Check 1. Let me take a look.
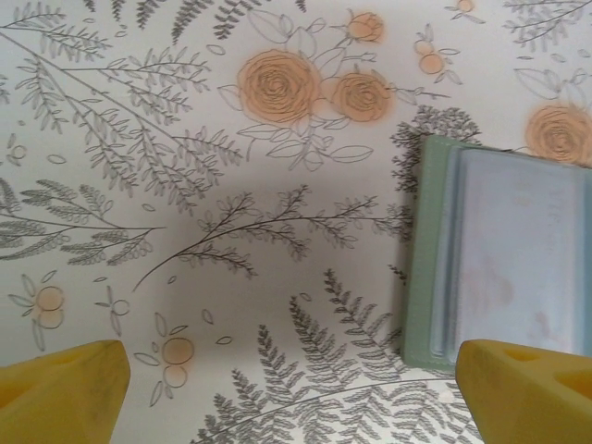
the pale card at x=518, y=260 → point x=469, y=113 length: 8 centimetres
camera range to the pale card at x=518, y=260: 16 centimetres
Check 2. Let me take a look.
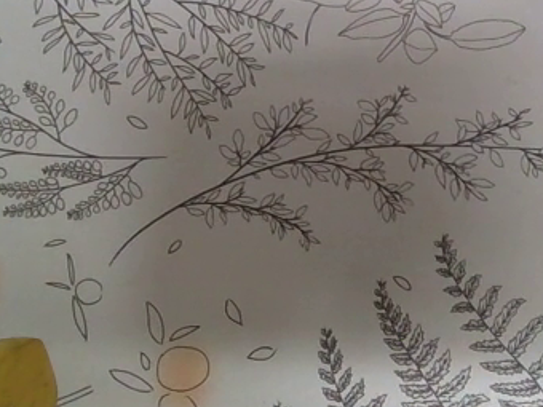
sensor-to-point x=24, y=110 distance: 17 centimetres
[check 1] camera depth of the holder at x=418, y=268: 16 centimetres
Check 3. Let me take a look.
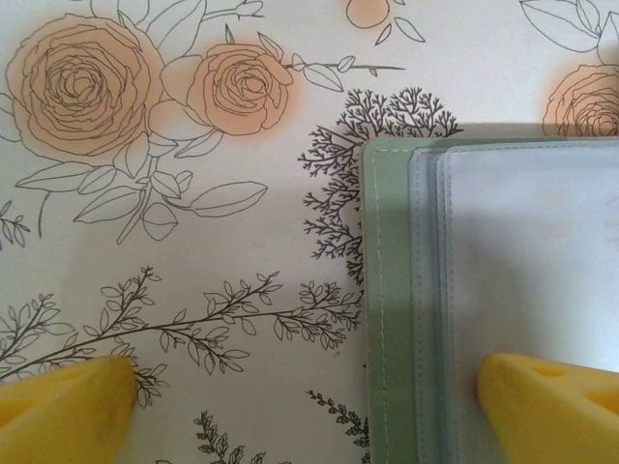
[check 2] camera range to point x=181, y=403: 16 centimetres
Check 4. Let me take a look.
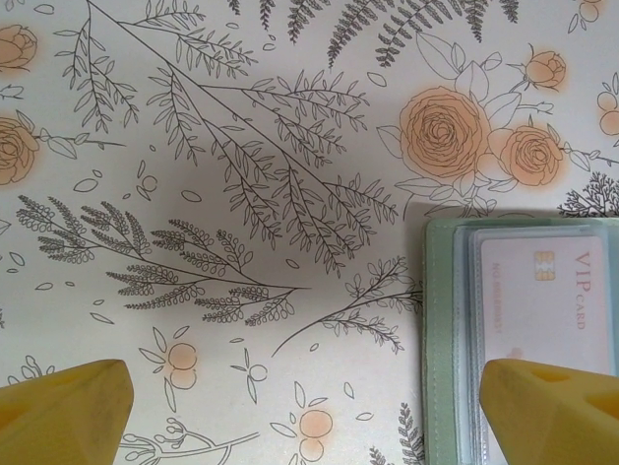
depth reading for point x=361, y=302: 15 centimetres
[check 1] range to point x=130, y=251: 16 centimetres
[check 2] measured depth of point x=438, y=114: 16 centimetres
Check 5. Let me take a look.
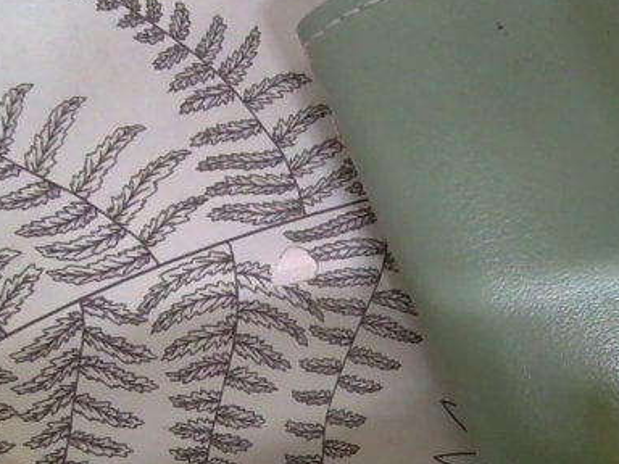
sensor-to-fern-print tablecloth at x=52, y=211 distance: 10 centimetres
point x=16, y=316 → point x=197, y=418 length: 3 centimetres
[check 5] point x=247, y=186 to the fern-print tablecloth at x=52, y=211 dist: 3 centimetres
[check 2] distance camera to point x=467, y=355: 16 centimetres
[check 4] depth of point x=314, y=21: 16 centimetres
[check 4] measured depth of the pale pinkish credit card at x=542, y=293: 15 centimetres
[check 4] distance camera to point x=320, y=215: 15 centimetres
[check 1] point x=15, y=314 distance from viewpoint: 15 centimetres
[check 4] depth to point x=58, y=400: 6 centimetres
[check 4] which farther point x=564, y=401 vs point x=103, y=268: point x=103, y=268
